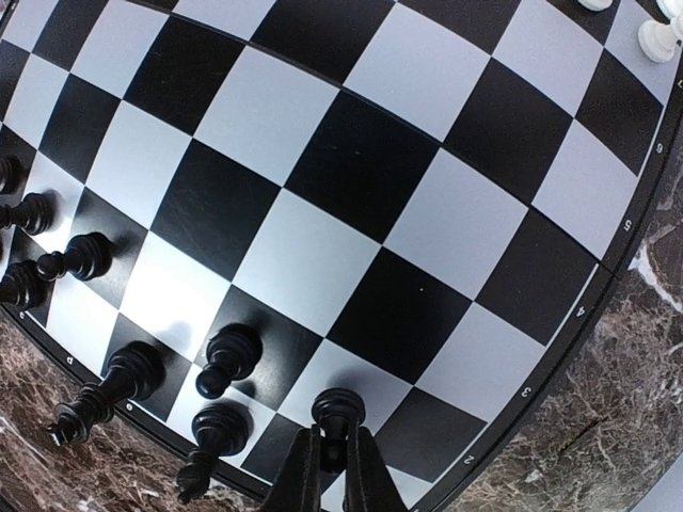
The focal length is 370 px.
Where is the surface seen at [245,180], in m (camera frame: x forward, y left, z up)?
(0.099, 0.024, 0.021)

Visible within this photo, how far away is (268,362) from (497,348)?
70 millimetres

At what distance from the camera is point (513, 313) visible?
100 mm

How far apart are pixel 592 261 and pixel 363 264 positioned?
74mm

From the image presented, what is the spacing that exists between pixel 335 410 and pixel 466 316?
0.046 meters

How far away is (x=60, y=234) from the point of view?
0.352 ft

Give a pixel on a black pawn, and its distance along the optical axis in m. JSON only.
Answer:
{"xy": [337, 418], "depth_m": 0.092}

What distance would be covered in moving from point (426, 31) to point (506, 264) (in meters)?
0.071

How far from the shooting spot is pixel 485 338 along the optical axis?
0.333ft

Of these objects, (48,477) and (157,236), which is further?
(48,477)

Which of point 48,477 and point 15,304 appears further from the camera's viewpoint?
point 48,477

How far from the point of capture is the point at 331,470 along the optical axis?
0.269ft

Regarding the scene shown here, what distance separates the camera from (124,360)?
105 mm

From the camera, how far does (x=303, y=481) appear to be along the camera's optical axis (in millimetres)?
67

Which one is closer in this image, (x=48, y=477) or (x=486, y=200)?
(x=486, y=200)

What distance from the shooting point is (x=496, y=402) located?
105 mm

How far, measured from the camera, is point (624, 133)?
88 mm

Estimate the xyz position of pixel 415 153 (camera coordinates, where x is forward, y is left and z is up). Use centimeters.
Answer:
(9.5, -2.3, 2.8)

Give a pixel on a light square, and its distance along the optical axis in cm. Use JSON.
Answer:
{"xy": [346, 373], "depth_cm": 10.6}
